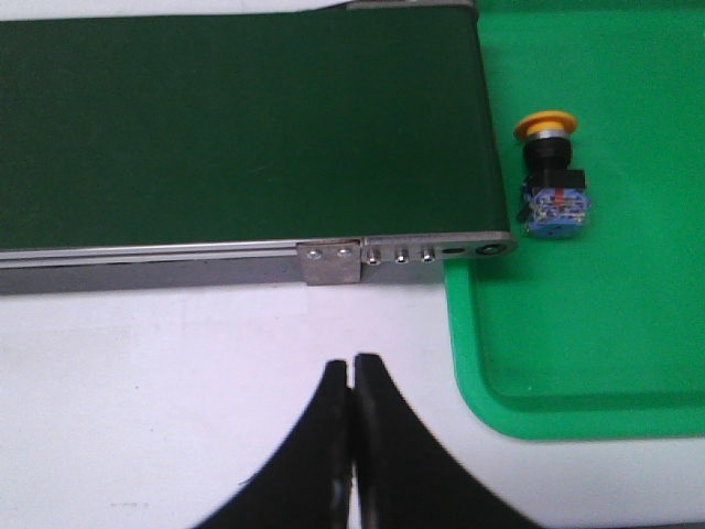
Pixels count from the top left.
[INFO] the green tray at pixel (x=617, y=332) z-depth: 12.7 in
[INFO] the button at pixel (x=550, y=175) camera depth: 12.8 in
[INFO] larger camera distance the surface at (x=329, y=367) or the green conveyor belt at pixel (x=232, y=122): the green conveyor belt at pixel (x=232, y=122)
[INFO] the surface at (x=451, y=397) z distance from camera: 12.2 in
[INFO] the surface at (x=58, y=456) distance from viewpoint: 11.7 in
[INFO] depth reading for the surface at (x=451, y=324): 11.7 in
